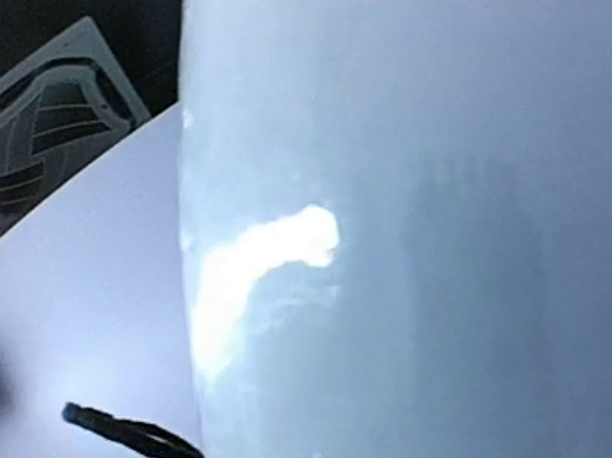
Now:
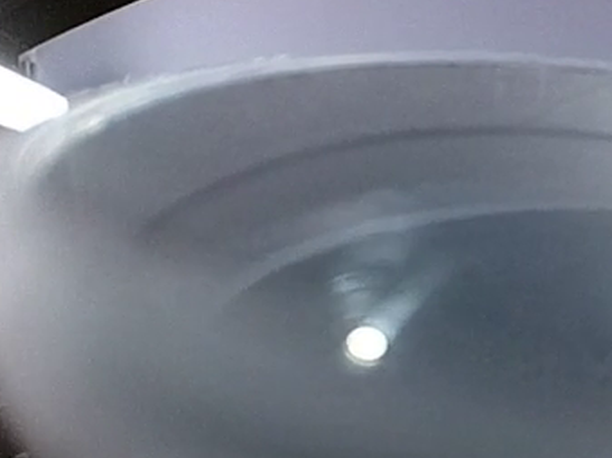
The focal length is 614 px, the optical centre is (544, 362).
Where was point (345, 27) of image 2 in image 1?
[167, 215]
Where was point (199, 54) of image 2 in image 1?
[49, 285]
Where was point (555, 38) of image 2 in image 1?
hidden
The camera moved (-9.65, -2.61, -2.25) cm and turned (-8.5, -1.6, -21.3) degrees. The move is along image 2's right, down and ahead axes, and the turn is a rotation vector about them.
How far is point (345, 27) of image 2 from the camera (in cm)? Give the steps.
Match in image 1: (167, 215)
Lens distortion: too large to triangulate
Depth by eye ≈ 63.5 cm
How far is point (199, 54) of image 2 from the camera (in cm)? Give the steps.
Match in image 1: (49, 285)
Lens distortion: too large to triangulate
Depth by eye ≈ 59.4 cm
